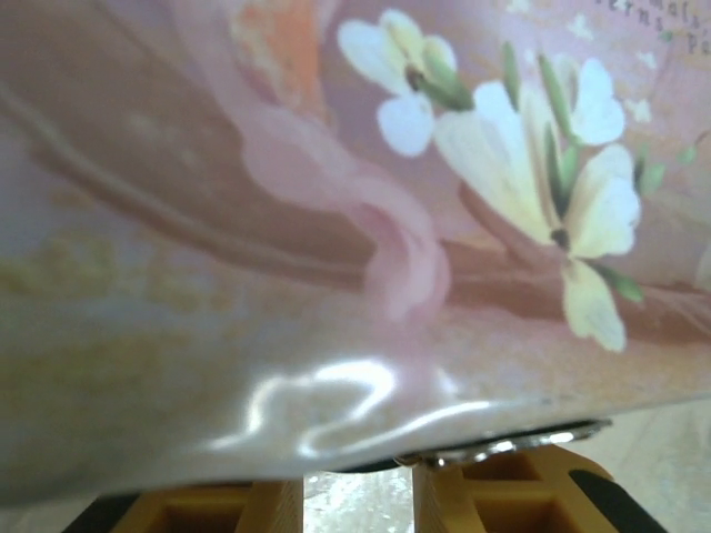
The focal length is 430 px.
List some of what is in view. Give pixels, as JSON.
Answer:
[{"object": "tin", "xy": [332, 221]}]

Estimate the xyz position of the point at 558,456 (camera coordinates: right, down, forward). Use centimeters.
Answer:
(3.3, 3.0, 6.7)

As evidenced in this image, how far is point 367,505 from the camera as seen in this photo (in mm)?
123

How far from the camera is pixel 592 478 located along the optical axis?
0.201ft

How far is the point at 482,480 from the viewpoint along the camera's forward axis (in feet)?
0.20

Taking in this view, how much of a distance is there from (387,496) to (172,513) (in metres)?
0.09

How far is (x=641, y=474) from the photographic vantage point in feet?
0.59

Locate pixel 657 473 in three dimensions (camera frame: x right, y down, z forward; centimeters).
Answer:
(13.1, 9.0, 18.3)

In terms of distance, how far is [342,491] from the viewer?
0.12 metres

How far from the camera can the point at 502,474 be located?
0.07 metres

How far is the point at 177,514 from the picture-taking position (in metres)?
0.06

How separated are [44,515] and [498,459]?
9.3cm

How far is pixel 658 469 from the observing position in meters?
0.18
